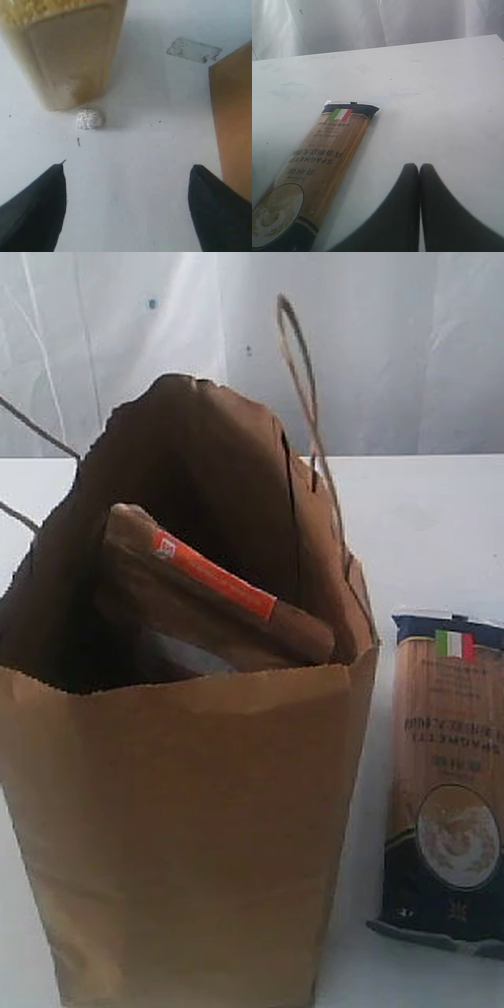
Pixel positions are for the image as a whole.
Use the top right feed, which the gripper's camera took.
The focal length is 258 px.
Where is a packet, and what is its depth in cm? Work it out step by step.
Location: (320, 168)
Edge pixels: (284, 165), (336, 191)
Apparent size = √((336 − 284)² + (191 − 165)²) = 58 px
True size ≈ 7.5 cm
Distance from the camera = focal length × true size / apparent size = 258 × 7.5 / 58 = 33.4 cm
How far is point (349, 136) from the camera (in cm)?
37.0
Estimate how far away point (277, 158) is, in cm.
38.2
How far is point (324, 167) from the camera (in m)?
0.317
